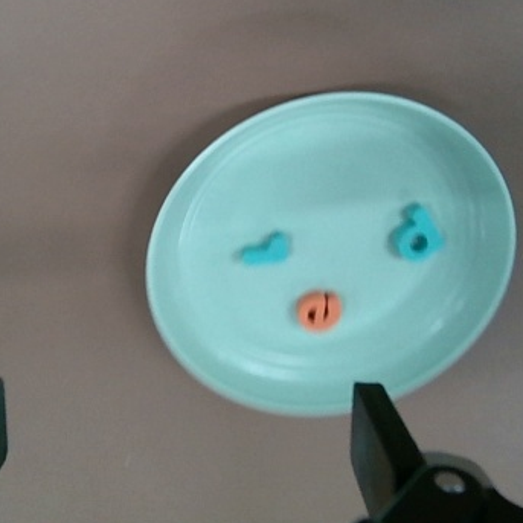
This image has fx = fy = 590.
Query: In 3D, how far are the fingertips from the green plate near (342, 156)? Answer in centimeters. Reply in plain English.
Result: 18.0cm, roughly.
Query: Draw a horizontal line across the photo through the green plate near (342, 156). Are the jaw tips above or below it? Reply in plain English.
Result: The jaw tips appear below the green plate near (342, 156) in the photo.
